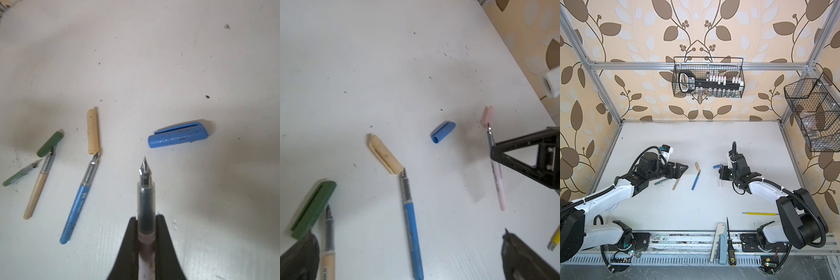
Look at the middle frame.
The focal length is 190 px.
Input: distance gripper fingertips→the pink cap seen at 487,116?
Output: 0.365 m.
